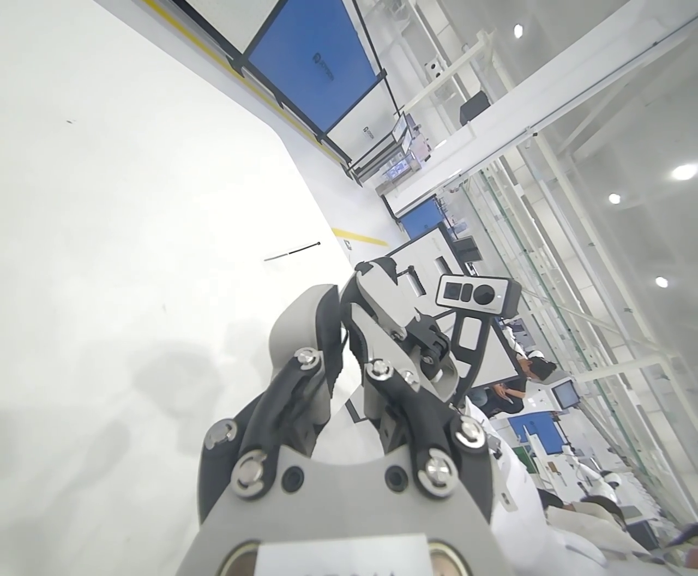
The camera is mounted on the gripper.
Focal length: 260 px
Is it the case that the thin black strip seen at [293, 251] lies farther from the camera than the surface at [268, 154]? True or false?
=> False
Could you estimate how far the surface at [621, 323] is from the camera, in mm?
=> 3391 mm
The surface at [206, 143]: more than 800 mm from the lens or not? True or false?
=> False
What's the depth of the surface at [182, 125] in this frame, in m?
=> 0.314 m
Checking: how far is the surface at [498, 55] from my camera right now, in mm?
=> 3526 mm
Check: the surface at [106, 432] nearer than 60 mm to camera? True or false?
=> False
